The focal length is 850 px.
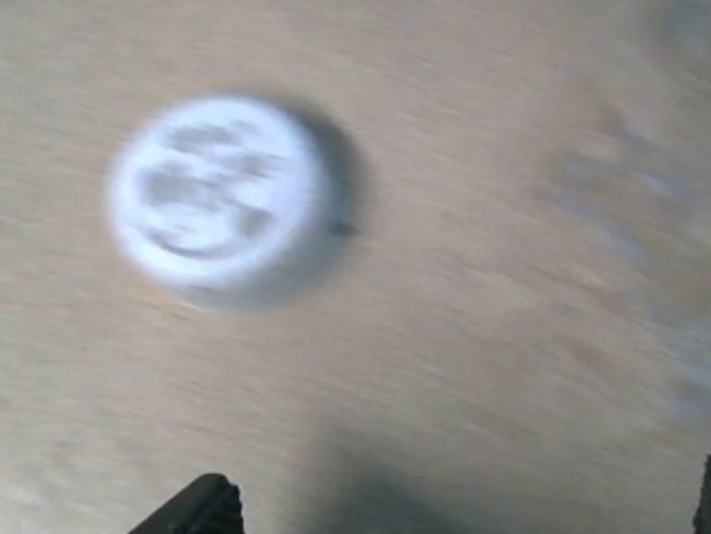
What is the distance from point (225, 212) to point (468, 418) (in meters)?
0.043

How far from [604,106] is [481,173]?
2.2cm

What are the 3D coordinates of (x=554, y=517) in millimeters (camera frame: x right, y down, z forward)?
(26, 33, 109)

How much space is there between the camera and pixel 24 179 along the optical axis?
13.6 centimetres

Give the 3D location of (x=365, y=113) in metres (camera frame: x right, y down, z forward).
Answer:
(0.002, -0.024, 0.130)

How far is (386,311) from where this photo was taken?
4.75 inches

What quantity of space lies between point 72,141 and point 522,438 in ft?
0.270

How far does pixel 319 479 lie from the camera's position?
0.378ft

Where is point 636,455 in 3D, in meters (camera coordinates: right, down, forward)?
(0.037, 0.025, 0.109)

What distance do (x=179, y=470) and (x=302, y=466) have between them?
1.7 centimetres

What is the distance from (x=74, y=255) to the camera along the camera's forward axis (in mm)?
131

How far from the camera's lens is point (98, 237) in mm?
131

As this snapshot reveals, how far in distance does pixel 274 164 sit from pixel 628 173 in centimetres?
5.1

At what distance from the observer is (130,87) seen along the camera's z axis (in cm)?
13.8

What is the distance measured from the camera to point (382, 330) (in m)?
0.120

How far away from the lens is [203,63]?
5.40 inches

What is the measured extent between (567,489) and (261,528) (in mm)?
40

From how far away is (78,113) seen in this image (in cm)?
13.8
